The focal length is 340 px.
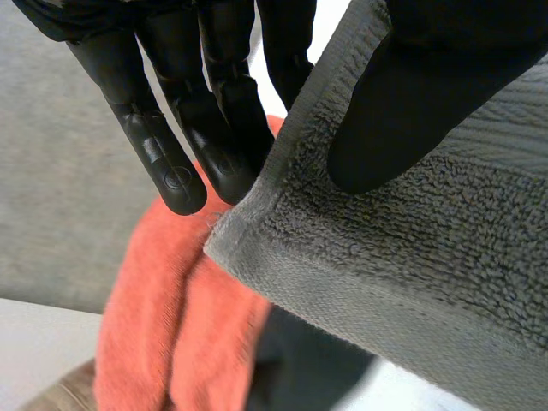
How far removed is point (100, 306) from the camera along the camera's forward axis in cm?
64.0

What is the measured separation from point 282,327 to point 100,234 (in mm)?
517

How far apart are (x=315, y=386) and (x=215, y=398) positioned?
0.216ft

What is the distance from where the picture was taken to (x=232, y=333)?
0.722 ft

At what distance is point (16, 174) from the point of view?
53.7 cm

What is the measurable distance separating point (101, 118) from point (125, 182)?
4.58 inches

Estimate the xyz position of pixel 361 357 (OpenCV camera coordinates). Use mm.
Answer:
(49, 85, 190)

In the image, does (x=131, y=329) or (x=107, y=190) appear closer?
(x=131, y=329)

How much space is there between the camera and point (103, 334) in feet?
0.949

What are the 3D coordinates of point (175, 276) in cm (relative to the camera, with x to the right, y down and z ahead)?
(-7.6, 5.2, 25.7)

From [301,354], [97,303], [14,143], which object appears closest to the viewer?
[301,354]

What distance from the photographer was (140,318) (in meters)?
0.264

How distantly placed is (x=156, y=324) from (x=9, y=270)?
475 millimetres

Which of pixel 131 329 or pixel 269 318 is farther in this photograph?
pixel 131 329

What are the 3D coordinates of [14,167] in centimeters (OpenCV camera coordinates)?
(-41.8, -6.6, 53.4)

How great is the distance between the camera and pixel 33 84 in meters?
0.520

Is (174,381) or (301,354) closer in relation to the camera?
(301,354)

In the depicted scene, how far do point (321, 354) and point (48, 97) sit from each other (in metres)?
0.577

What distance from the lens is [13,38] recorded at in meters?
0.498

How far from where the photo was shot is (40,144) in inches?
21.30

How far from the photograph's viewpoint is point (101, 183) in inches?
23.30

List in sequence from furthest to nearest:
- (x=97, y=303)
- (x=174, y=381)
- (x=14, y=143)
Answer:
(x=97, y=303) → (x=14, y=143) → (x=174, y=381)

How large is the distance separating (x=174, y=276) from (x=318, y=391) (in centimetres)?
13.2
